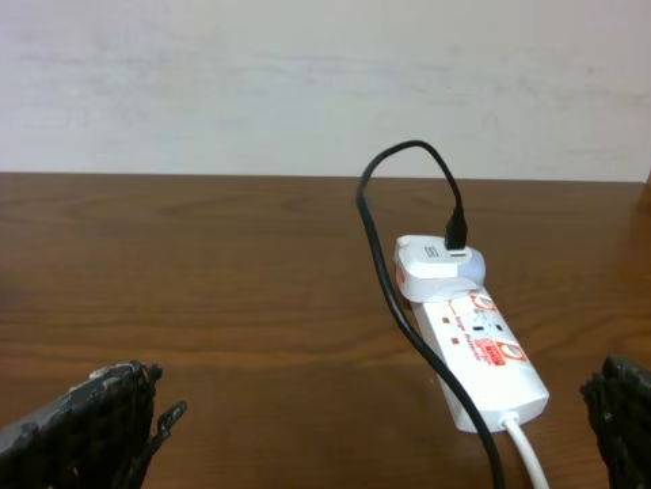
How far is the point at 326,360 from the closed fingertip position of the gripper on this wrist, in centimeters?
24.2

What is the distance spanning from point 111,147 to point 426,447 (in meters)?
0.53

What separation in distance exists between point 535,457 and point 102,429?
249 millimetres

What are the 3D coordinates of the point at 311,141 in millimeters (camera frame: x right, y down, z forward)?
(-18, -139, 602)

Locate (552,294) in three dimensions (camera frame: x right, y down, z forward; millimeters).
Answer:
(221, 48, 409)

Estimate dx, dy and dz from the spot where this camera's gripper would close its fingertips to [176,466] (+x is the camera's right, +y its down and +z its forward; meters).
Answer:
(-0.093, 0.094, 0.167)

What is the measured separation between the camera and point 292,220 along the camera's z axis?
51.7cm

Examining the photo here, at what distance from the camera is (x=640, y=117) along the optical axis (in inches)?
23.88

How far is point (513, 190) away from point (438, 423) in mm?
429

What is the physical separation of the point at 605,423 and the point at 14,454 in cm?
9.7

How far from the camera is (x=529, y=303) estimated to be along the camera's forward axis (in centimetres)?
39.6

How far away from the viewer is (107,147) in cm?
59.1

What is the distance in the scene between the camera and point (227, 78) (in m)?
0.55

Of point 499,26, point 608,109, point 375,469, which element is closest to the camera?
point 375,469

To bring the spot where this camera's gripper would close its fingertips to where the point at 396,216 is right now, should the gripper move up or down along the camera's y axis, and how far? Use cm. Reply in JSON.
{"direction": "up", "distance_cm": 6.8}

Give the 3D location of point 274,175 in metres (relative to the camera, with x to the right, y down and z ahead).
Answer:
(-0.069, -0.096, 0.625)

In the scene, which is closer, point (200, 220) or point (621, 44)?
point (200, 220)

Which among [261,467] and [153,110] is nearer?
[261,467]

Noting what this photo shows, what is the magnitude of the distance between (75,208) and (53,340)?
0.23m

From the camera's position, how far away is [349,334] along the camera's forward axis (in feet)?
1.17

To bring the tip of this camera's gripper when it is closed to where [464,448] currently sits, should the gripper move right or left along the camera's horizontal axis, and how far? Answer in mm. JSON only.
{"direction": "right", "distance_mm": 79}

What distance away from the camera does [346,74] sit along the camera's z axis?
21.99 inches

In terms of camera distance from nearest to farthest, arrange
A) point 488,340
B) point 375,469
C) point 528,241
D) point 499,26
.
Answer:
point 375,469 < point 488,340 < point 528,241 < point 499,26

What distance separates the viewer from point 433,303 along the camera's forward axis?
350 mm

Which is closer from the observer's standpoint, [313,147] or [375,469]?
[375,469]

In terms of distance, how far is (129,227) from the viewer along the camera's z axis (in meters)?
0.50

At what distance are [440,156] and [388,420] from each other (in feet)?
1.40
